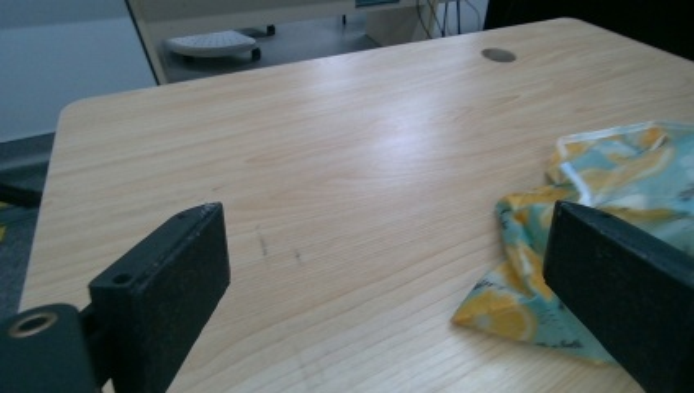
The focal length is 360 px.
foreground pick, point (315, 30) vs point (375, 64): point (375, 64)
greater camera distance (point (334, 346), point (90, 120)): point (90, 120)
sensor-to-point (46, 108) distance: 110.8 centimeters
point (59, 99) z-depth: 110.7 centimeters
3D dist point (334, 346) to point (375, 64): 38.1 centimeters
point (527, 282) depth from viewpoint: 20.4 centimeters
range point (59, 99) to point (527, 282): 140.0 centimeters
